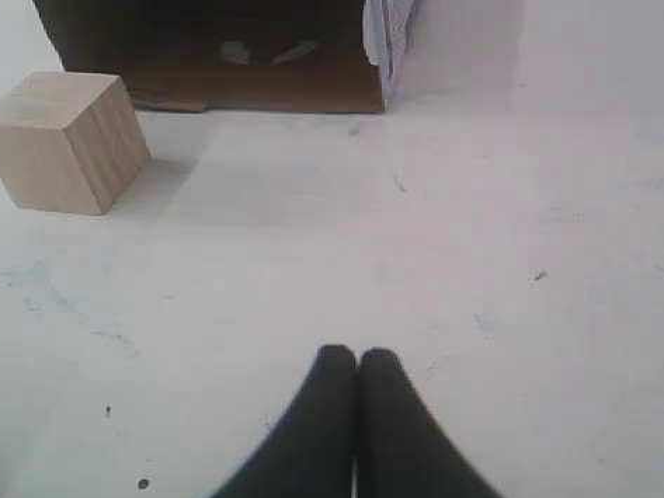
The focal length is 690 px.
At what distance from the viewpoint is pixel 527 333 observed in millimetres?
309

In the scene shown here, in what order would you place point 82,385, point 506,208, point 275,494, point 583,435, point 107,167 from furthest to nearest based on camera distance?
point 107,167 → point 506,208 → point 82,385 → point 583,435 → point 275,494

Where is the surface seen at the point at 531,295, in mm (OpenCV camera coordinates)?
(94, 22, 326)

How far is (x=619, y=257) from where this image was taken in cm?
33.6

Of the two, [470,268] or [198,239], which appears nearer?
[470,268]

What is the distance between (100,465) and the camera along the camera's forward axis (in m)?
0.289

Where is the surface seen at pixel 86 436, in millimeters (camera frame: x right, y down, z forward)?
(-103, 79, 300)

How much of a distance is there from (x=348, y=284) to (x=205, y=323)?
7.2 cm

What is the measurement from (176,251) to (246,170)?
0.258 feet

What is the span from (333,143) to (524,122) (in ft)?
0.404

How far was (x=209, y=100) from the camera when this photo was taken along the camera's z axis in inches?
19.73

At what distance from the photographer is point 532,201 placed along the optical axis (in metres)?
0.377

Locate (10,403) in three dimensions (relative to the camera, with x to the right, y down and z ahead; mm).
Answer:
(-143, 68, 319)

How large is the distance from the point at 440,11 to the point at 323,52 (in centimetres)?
11.5

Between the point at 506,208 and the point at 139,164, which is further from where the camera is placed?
the point at 139,164

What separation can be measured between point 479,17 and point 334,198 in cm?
25.7

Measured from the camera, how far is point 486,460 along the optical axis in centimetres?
26.6

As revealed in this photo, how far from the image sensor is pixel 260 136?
0.463 m

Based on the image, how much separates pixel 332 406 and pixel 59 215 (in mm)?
369

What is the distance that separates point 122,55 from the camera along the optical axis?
21.82 inches

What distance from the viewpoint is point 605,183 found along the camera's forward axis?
0.380 metres

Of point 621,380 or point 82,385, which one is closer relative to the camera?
point 621,380

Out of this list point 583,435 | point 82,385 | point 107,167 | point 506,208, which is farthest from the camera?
point 107,167
